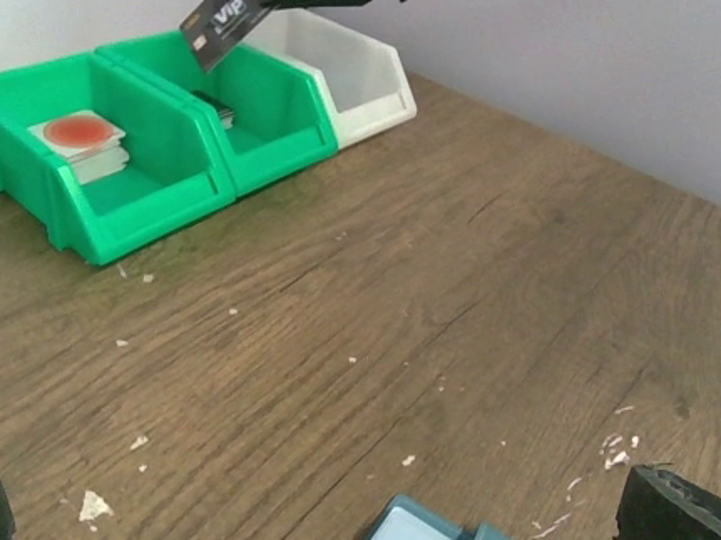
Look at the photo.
Prompt: Tell me how far into the scene pixel (270, 413) sits, measured from the camera. Report lengths in inches. Return JSON.
Response: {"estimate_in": 14.8}

Prompt: Answer this for the image: pixel (412, 183) closer to the camera than pixel (556, 336)? Return JSON.
Response: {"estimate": false}

Prompt: Is it the case that pixel (621, 209) is closer to the camera than pixel (487, 368)? Return JSON.
Response: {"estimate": false}

Prompt: What is the distance between the camera and pixel (271, 273) (inches)? Return JSON.
Response: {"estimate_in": 18.5}

Prompt: At what distance from the camera does pixel (148, 270) appear (inches)? Return JSON.
Response: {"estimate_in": 17.7}

